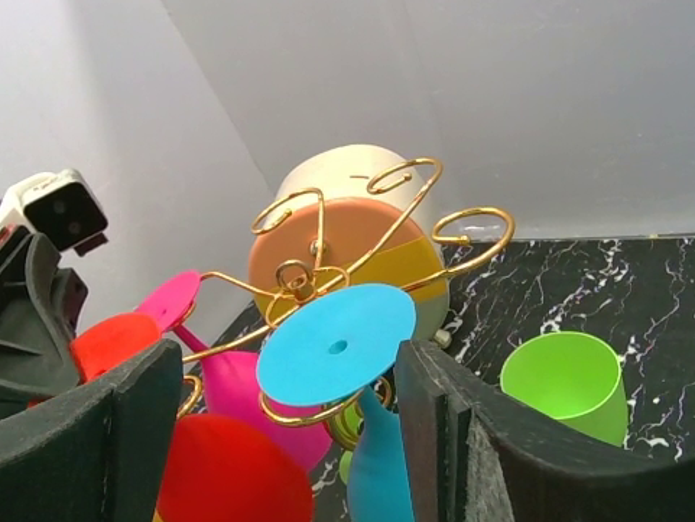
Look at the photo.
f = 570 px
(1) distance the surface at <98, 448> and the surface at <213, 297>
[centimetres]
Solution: 95.9
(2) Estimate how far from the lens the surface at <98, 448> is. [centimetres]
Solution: 8.9
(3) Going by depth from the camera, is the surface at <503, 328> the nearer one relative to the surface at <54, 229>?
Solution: No
